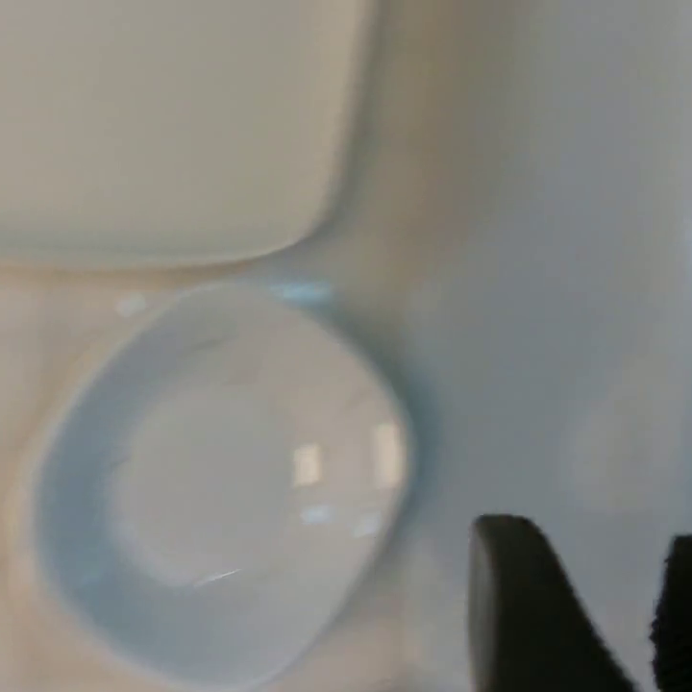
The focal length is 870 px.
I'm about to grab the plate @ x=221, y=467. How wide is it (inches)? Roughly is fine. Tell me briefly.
The physical width of the plate @ x=221, y=467 comes out to 5 inches.
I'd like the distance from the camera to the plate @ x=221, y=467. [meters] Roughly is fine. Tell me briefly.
The plate @ x=221, y=467 sits 0.33 meters from the camera.
